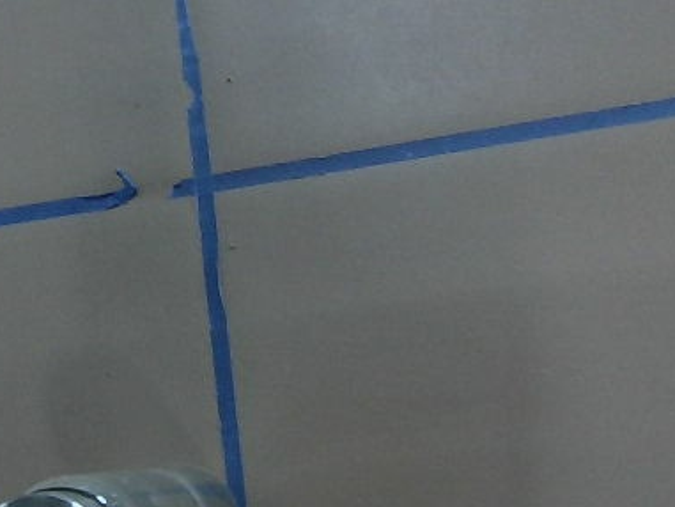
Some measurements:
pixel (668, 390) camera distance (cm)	41.1
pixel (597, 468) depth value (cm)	40.6
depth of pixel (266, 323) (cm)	43.3
